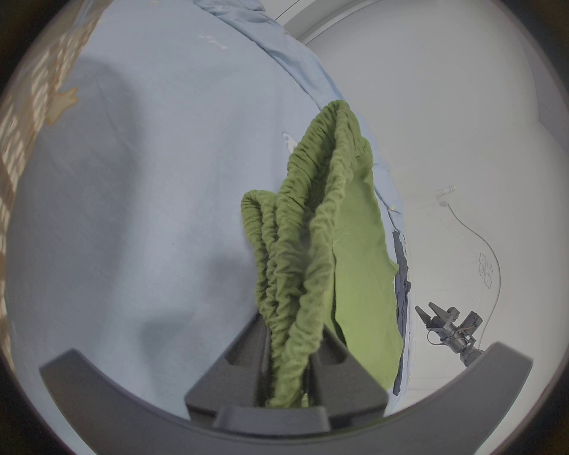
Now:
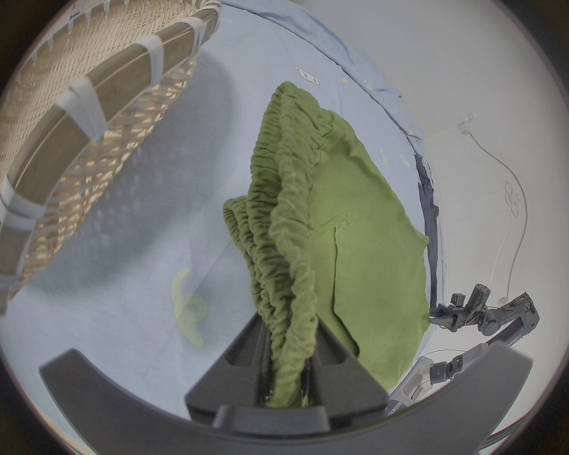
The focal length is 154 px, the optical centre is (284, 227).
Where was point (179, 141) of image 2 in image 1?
moved
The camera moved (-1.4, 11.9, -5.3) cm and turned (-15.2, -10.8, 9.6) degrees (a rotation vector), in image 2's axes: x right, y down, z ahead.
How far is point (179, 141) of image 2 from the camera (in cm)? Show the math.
Match in image 1: it moved, so can't triangulate
Depth by eye: about 9.0 cm
